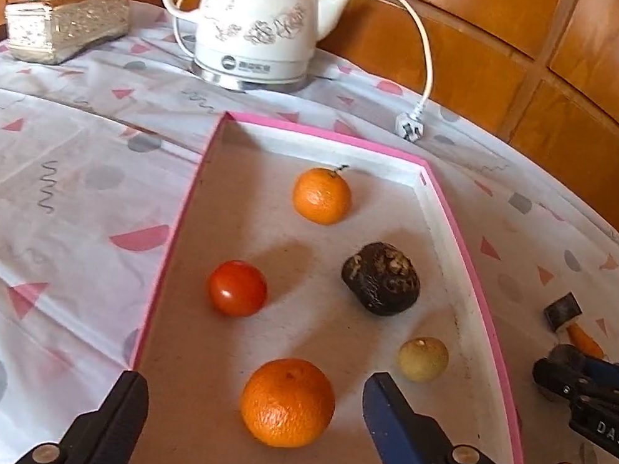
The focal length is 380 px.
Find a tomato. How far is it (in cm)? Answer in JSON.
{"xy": [238, 289], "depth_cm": 18.6}
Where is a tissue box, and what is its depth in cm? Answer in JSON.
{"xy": [62, 19], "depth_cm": 37.4}
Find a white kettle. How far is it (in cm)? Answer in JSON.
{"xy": [262, 19], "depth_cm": 34.3}
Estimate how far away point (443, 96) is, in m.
0.44
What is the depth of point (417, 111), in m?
0.38
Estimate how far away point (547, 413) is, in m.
0.20
